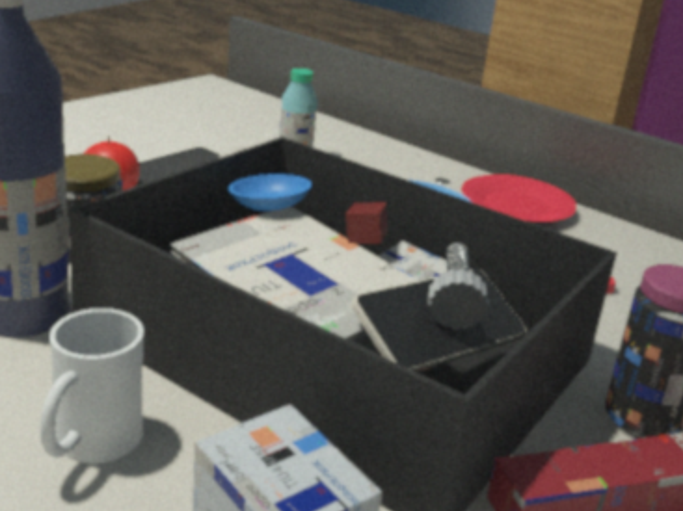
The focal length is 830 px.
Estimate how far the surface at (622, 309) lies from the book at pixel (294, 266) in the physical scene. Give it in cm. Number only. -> 39.1
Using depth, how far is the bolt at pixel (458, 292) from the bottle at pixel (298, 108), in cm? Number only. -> 56.6
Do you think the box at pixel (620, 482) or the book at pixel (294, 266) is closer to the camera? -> box
